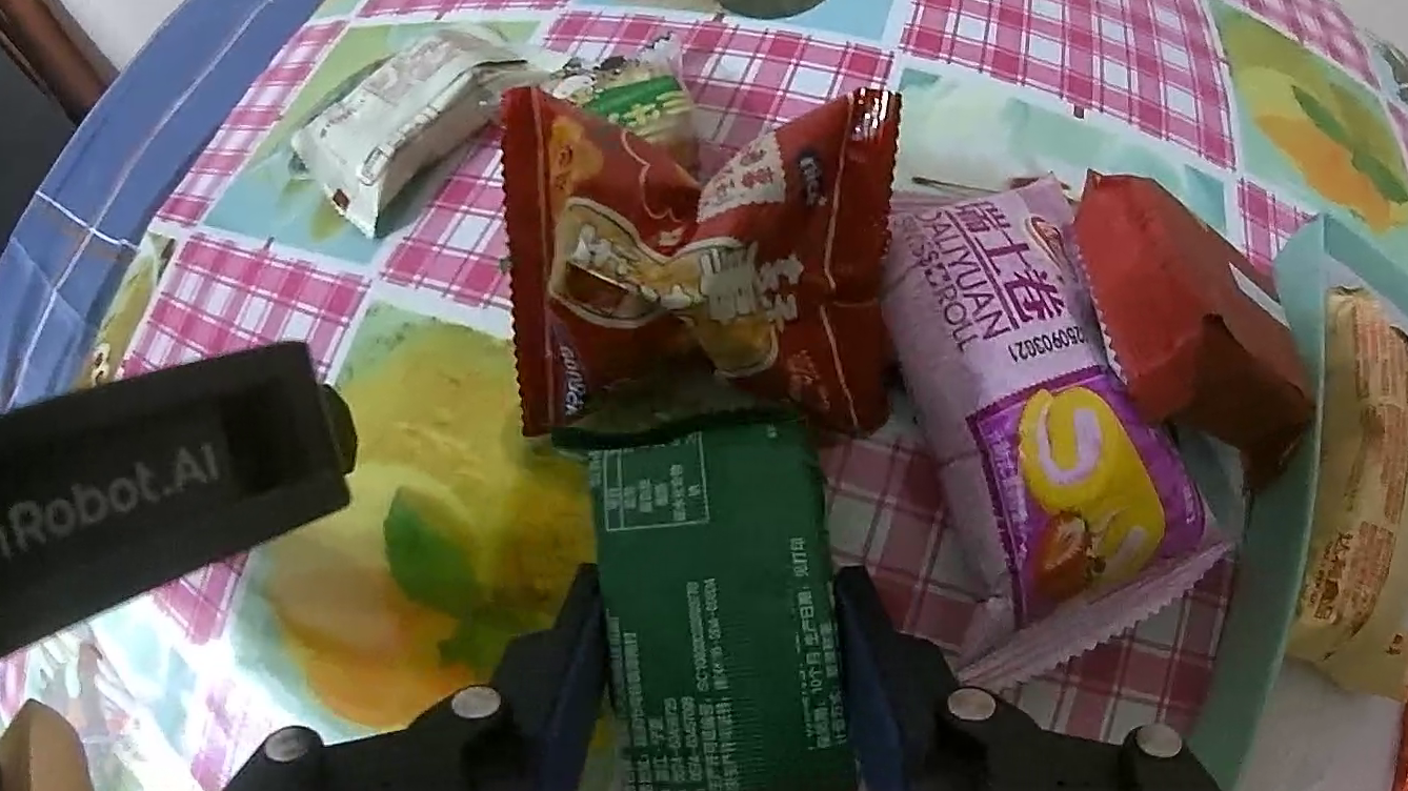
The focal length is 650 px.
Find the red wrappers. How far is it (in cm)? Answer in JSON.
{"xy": [703, 258], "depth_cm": 10.9}
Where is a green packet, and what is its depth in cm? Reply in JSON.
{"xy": [725, 616], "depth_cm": 10.5}
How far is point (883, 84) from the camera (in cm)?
17.6
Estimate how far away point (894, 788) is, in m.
0.069
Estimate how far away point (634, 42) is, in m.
0.194
